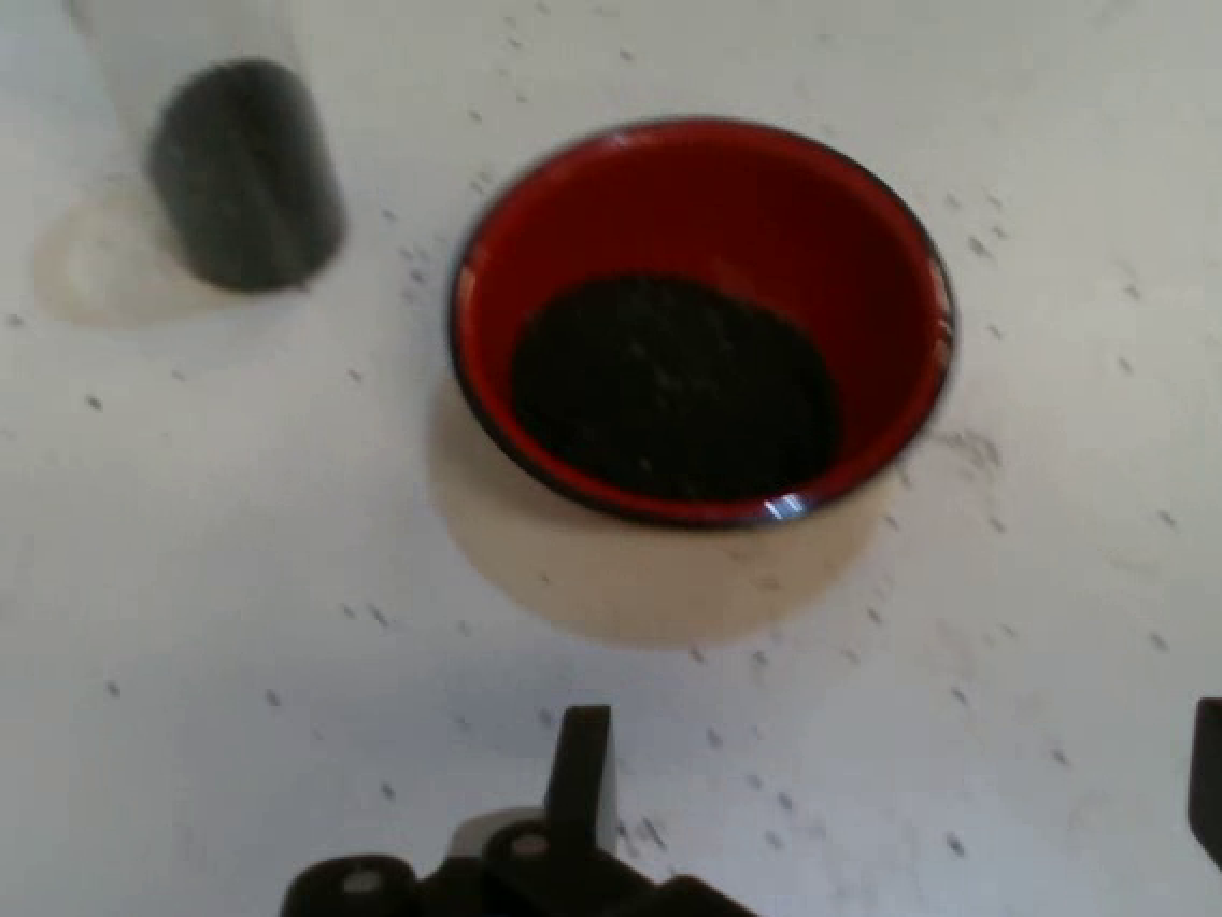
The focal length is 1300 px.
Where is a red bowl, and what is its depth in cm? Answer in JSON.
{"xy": [702, 319], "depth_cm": 44.2}
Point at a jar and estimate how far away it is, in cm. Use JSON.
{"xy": [229, 149], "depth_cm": 41.8}
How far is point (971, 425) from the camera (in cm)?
44.4
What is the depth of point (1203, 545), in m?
0.422
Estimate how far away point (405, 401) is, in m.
0.451
